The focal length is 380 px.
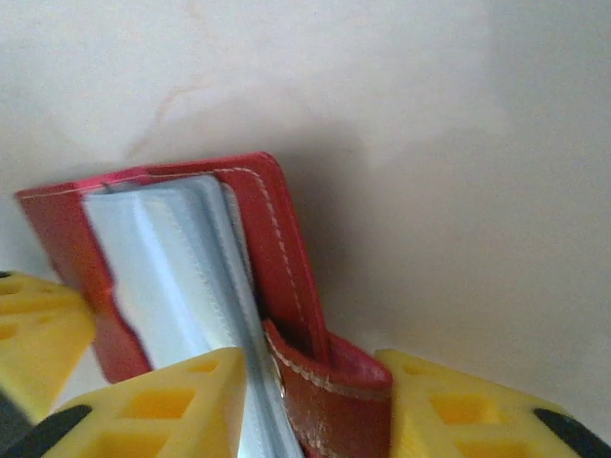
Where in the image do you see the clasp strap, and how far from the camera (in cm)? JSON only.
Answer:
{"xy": [336, 395], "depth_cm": 7.2}

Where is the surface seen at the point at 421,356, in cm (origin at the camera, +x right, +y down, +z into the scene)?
(2.9, 3.2, 9.5)

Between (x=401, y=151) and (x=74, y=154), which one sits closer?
(x=401, y=151)

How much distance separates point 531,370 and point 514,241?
3.0 centimetres

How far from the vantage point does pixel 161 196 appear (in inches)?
3.61

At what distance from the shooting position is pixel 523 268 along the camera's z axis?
7.4cm

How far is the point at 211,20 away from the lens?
8.8 centimetres

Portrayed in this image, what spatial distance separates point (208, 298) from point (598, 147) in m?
0.084

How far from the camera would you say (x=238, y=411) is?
0.290ft

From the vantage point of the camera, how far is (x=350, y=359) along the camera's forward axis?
3.25 inches

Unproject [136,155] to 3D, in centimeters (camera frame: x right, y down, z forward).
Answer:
(-5.4, -2.3, 12.1)

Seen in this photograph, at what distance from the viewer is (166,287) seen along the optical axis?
0.365 feet

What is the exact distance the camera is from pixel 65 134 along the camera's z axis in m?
0.137

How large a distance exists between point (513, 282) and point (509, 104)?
0.035 m

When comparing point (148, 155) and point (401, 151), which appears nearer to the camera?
point (401, 151)

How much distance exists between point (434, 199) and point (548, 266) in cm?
2.4

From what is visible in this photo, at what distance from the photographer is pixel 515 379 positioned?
0.084 meters

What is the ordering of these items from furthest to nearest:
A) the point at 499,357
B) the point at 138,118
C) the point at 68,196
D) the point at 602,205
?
1. the point at 68,196
2. the point at 138,118
3. the point at 499,357
4. the point at 602,205
